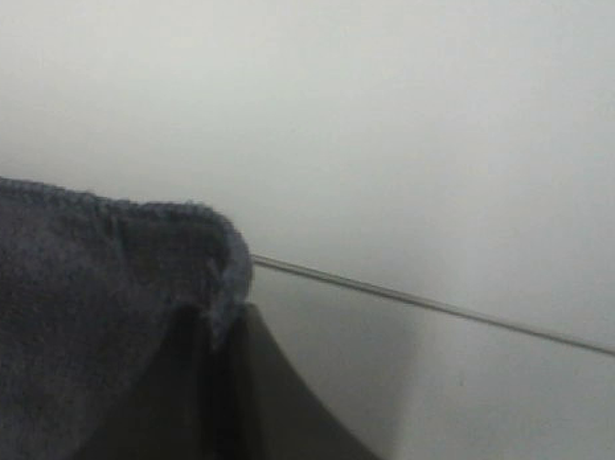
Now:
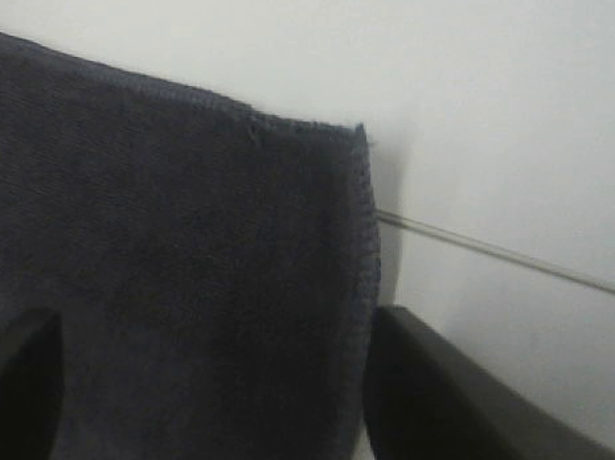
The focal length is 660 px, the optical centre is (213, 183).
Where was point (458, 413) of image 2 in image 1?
on the gripper
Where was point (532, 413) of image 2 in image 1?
on the gripper
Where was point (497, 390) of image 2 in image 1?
on the gripper
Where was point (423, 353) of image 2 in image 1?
on the gripper
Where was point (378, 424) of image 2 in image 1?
on the gripper
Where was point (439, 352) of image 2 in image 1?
on the gripper
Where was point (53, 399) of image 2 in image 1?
on the gripper
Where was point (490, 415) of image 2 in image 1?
on the gripper
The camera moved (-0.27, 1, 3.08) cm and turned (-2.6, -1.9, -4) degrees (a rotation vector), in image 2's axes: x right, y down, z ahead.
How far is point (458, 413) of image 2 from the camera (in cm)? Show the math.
Same point in image 1: it moves with the camera, so can't triangulate
Depth by eye ≈ 8.4 cm
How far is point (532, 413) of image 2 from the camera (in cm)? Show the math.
Same point in image 1: it moves with the camera, so can't triangulate
Depth by eye ≈ 8.4 cm
